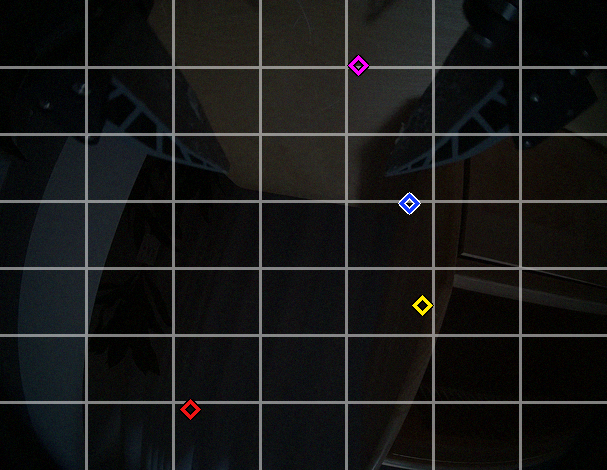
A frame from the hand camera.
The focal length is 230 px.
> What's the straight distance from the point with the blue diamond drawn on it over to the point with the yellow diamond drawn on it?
About 219 mm
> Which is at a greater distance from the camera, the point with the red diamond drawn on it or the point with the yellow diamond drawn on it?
The point with the red diamond drawn on it
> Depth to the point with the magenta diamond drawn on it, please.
About 202 mm
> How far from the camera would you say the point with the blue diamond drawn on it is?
About 358 mm
